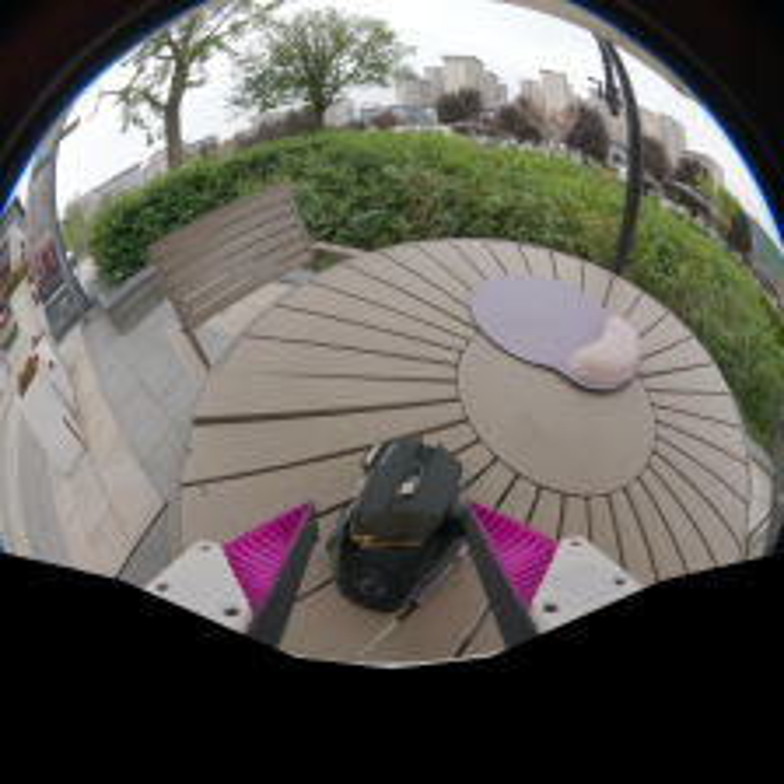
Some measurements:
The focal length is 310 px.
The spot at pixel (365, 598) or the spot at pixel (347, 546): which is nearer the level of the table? The spot at pixel (365, 598)
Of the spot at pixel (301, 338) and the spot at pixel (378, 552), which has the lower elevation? The spot at pixel (301, 338)
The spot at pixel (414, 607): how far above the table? 0.0 cm
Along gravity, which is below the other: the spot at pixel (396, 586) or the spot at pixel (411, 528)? The spot at pixel (396, 586)
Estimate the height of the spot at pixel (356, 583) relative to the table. 2.7 cm
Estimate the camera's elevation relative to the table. 22.0 cm
